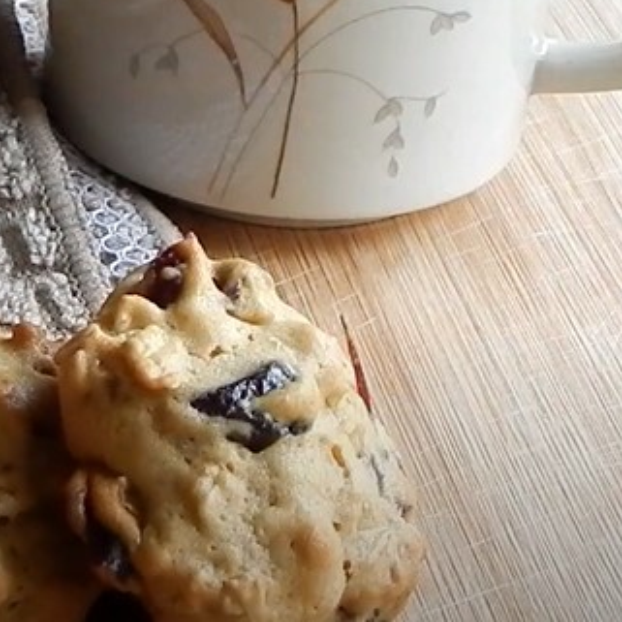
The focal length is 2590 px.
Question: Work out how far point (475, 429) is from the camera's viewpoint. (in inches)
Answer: That's 16.5 in.

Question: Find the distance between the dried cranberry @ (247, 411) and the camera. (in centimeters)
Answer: Close to 36.1 cm.

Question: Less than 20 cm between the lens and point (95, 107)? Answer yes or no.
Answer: No.

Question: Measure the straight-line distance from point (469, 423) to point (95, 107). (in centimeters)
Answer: About 9.2 cm.

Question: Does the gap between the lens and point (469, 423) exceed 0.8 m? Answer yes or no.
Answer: No.

